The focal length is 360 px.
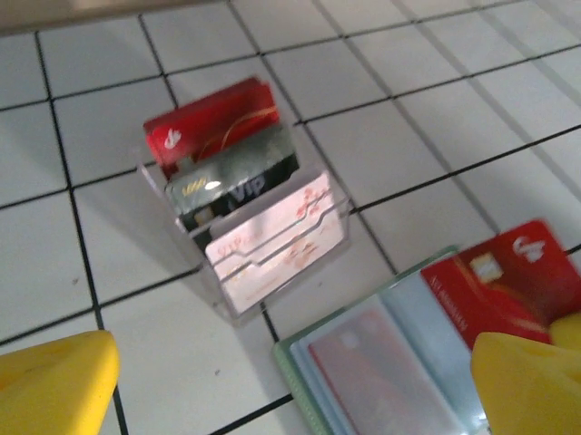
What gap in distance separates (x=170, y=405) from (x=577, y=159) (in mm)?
407

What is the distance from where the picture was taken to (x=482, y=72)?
39.2 centimetres

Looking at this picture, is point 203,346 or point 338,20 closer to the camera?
point 203,346

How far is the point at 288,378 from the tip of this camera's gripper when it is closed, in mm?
142

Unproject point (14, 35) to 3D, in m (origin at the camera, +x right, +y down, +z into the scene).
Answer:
(-0.268, -0.179, 0.347)

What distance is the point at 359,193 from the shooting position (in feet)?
0.974

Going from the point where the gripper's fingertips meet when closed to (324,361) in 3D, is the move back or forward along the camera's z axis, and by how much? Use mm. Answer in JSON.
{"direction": "forward", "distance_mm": 127}

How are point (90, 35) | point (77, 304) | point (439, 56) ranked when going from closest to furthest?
1. point (77, 304)
2. point (90, 35)
3. point (439, 56)

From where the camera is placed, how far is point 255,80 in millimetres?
242

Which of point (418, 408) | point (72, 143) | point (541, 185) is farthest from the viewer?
point (541, 185)

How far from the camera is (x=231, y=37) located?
0.377 meters

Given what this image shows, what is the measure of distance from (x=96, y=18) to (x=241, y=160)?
0.943ft

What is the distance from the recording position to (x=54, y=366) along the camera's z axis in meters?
0.071

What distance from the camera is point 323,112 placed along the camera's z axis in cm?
33.7

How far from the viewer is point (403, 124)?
13.39 inches

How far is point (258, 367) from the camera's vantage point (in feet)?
0.739

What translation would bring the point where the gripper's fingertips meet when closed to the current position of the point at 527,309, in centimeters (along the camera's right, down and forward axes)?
(9.6, 0.3, 5.1)

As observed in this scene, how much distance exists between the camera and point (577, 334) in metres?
0.131

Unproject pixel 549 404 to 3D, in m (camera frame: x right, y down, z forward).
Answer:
(0.050, 0.035, 0.068)

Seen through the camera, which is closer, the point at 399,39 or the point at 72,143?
the point at 72,143

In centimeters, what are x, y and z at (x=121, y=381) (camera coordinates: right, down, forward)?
(-10.1, 9.8, 21.4)

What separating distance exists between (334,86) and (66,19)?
291mm

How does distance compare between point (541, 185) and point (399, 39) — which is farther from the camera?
point (399, 39)

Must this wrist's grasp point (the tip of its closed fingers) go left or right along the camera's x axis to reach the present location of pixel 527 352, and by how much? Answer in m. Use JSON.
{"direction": "right", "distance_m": 0.051}

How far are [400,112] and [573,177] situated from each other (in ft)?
0.553

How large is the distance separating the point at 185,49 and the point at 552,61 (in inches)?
16.30

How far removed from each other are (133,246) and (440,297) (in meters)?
0.203
